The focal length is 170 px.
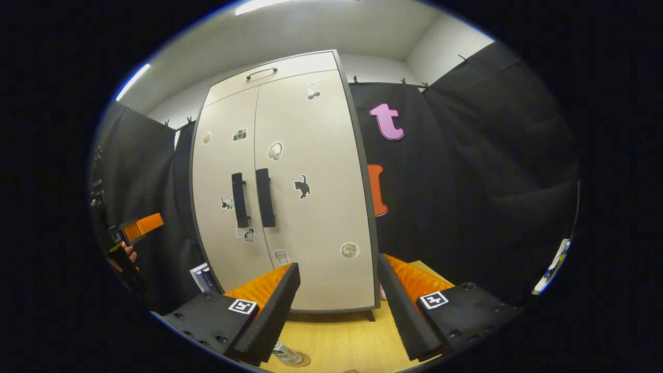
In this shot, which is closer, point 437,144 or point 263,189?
point 263,189

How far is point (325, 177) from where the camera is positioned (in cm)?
37.2

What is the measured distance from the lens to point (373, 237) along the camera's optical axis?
373 millimetres

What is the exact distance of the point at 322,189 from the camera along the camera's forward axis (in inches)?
14.66

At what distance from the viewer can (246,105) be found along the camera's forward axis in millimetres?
377

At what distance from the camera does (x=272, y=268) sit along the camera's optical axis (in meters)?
0.376

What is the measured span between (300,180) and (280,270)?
0.885ft

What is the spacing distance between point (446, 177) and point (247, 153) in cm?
105.9

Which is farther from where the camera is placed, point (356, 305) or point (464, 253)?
point (464, 253)

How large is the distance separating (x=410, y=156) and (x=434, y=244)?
2.169 ft

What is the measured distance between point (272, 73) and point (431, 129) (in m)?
0.968

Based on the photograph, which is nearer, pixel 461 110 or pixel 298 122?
pixel 298 122

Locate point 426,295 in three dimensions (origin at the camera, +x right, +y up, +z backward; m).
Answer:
(0.057, -0.073, -0.070)

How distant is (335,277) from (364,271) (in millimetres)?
77

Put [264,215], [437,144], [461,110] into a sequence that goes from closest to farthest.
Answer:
[264,215], [461,110], [437,144]

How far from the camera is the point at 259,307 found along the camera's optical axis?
6.7 centimetres

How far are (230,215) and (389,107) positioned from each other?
1.056 metres

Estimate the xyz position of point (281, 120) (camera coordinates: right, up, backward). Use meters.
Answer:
(-0.131, 0.202, -0.374)

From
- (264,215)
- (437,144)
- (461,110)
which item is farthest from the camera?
(437,144)

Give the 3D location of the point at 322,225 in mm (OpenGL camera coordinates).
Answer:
(-23, -92, -374)

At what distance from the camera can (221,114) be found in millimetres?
380

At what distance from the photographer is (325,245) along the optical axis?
375mm

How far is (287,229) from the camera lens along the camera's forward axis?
37.5 centimetres
